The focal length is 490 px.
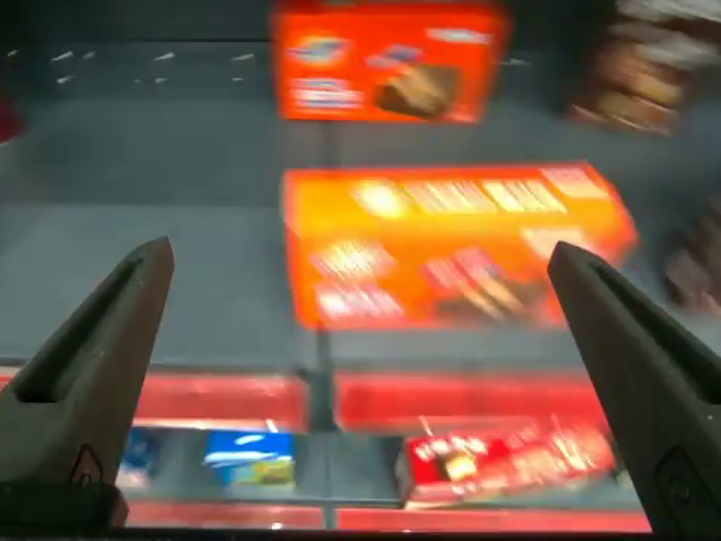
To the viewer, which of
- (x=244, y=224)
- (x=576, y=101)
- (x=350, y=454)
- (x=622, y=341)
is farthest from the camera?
(x=350, y=454)

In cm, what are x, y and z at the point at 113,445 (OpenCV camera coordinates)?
(-4.4, 3.1, 8.5)

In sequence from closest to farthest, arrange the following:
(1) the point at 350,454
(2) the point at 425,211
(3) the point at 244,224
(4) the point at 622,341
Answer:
(4) the point at 622,341, (2) the point at 425,211, (3) the point at 244,224, (1) the point at 350,454

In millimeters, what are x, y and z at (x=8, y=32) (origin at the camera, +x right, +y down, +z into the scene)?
(-324, -219, 425)

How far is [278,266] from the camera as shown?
367 millimetres

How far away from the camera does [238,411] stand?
317 mm

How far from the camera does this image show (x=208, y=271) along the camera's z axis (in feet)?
1.183

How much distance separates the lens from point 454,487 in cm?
57.1

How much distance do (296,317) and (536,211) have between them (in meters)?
0.170

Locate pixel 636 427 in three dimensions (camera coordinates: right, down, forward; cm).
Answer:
(4.9, 2.8, 9.1)

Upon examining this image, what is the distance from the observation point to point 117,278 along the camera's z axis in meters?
0.096

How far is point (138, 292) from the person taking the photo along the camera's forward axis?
9.6 cm

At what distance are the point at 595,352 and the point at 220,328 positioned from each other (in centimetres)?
27.3

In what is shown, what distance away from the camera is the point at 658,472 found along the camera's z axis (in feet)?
0.278

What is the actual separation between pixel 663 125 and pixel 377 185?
14.57 inches

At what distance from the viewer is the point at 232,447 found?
0.546m

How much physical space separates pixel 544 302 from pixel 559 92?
29.5 cm

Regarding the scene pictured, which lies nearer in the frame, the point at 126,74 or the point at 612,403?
the point at 612,403

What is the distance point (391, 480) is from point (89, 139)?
53.8cm

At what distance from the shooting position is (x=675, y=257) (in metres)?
0.387

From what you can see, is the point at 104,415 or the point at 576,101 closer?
the point at 104,415

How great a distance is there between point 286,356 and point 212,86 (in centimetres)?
30.4

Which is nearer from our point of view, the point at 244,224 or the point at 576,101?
the point at 244,224
